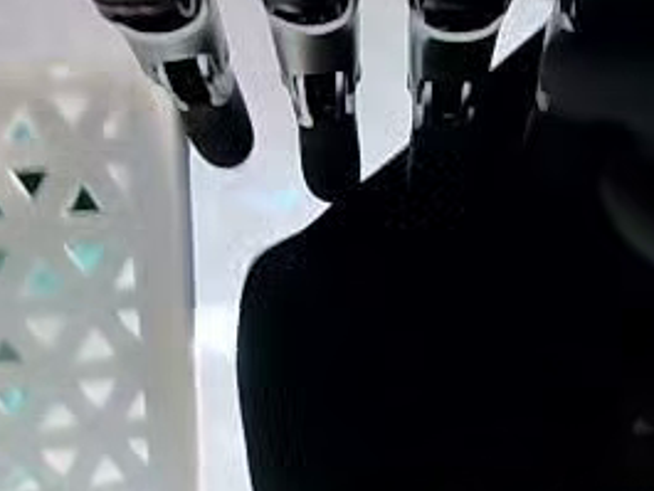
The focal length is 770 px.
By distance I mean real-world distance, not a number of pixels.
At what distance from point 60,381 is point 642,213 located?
0.420 ft

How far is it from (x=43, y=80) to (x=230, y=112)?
35 mm

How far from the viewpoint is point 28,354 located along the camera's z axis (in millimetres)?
157

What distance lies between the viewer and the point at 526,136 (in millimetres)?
188

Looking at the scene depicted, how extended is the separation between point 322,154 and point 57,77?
5.4 cm

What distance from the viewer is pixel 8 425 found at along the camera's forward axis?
0.529ft

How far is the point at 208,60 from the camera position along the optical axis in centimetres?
14.4

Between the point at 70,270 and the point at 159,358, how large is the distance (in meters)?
0.025

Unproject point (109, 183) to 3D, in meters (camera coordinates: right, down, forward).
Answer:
(-0.040, -0.011, 0.150)

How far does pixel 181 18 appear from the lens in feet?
0.416

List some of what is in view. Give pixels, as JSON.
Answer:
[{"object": "black cloth", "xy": [457, 418]}]

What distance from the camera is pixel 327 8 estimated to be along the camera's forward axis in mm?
133

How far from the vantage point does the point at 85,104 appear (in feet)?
0.478

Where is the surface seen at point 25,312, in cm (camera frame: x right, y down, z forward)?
(-5.7, 1.3, 15.5)

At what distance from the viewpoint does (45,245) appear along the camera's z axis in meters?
0.152
